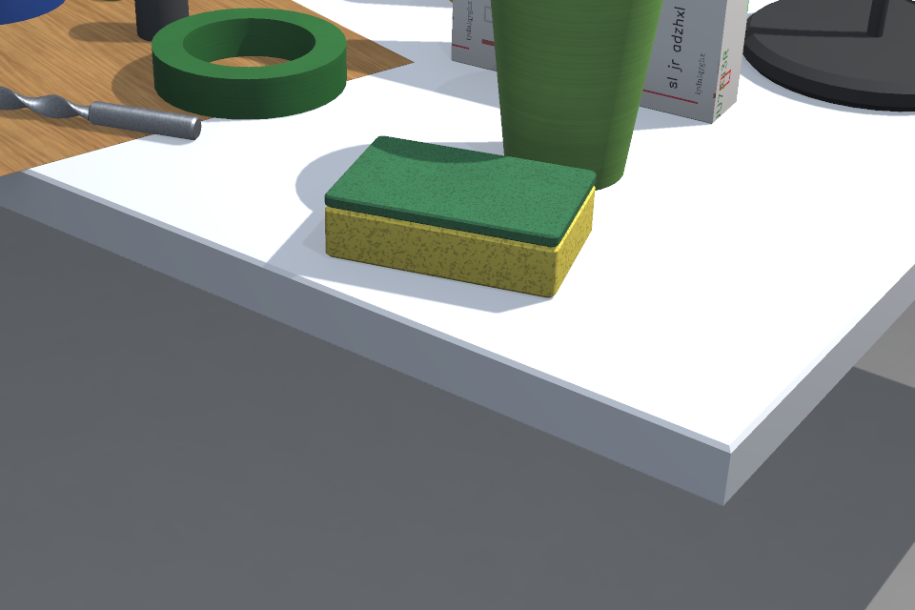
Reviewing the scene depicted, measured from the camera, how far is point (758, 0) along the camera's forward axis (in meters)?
1.08

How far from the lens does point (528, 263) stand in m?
0.72

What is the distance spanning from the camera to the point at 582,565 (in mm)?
1743

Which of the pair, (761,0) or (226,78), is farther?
(761,0)

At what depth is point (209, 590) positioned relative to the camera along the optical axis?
1.69 metres

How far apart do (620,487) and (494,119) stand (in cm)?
103.5

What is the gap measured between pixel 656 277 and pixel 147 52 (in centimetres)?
38.1

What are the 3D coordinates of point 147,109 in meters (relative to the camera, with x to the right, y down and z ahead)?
(-0.167, -0.105, 0.863)

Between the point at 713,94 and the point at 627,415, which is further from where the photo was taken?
the point at 713,94

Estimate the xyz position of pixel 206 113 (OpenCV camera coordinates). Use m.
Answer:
(-0.139, -0.106, 0.887)

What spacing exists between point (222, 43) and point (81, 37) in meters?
0.10

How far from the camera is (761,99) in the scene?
932 millimetres

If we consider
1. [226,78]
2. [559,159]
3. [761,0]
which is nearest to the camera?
[559,159]

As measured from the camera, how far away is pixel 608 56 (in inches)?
30.48

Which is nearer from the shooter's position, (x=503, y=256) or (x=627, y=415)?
(x=627, y=415)

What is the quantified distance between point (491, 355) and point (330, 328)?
9.0 centimetres

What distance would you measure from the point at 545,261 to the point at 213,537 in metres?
1.13

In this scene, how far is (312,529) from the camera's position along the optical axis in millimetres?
1784

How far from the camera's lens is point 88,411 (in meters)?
1.97

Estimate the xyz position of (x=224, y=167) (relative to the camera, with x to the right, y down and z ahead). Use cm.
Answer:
(-12.1, -7.2, 83.4)

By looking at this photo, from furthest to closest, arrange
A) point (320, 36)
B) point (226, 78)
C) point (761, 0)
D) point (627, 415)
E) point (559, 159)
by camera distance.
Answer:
point (761, 0), point (320, 36), point (226, 78), point (559, 159), point (627, 415)

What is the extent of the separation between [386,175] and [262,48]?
242 mm

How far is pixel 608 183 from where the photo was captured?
825 millimetres
